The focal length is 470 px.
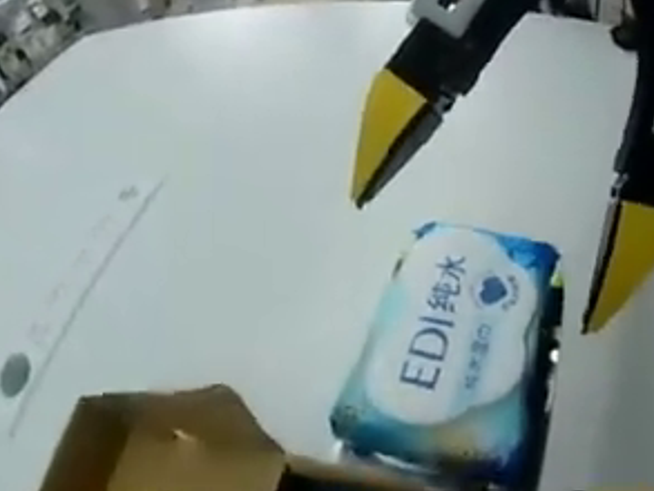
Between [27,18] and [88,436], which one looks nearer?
[88,436]

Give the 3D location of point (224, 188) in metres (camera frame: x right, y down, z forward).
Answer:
(-0.094, -0.053, 0.424)

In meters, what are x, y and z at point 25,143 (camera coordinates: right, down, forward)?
(-0.462, -0.165, 0.607)

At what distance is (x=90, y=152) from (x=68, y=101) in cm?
22.8

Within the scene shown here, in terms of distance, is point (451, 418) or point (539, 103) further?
point (539, 103)

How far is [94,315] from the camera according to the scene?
1.162 ft

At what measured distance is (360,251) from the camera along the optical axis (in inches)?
13.68

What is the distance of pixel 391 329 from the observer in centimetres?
23.1

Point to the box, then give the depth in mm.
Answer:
[141,447], 251 mm

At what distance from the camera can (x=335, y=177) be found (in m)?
0.407

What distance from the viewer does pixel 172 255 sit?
38.0 cm

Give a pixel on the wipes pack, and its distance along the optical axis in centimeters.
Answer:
(454, 347), 21.3 centimeters

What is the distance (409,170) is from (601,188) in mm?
167

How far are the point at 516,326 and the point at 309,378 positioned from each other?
135 mm

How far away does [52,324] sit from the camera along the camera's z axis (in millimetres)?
357

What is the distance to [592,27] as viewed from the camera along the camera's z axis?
0.561 metres

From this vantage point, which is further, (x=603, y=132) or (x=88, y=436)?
(x=603, y=132)

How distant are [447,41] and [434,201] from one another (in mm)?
234

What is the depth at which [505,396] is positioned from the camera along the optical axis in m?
0.193
